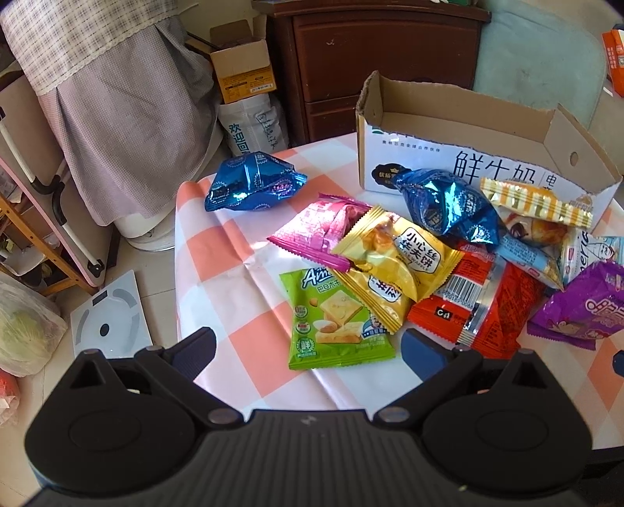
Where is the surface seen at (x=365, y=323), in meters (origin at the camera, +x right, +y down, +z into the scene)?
(0.039, 0.042, 0.194)

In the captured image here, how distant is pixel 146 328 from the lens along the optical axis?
560mm

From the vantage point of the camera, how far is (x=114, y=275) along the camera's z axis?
675 millimetres

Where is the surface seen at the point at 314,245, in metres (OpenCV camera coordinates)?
(0.004, -0.012, 0.215)

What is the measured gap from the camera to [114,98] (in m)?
0.38

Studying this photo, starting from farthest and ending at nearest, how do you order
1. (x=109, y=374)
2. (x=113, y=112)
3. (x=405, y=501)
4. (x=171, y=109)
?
(x=171, y=109)
(x=113, y=112)
(x=109, y=374)
(x=405, y=501)

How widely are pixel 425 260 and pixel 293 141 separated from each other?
2.067ft

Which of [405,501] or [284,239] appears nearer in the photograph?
[405,501]

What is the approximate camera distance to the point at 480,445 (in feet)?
0.14

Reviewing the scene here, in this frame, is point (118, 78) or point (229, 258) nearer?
point (229, 258)

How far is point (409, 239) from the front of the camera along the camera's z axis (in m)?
0.20

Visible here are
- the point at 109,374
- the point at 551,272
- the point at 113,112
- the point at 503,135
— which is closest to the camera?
the point at 109,374

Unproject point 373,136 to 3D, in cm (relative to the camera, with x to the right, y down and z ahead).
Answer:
(5.6, -10.8, 23.0)

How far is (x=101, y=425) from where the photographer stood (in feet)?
0.15

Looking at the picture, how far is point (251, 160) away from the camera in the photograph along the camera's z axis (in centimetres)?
24.4

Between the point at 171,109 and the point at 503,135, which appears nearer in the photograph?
the point at 503,135

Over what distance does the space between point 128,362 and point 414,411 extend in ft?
0.28

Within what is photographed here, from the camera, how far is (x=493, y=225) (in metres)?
0.18

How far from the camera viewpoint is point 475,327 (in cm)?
16.4

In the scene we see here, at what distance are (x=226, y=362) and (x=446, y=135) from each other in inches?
14.56

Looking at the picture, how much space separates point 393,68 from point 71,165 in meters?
0.69

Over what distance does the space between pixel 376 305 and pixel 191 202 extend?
0.23m

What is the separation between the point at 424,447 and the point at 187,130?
2.047ft
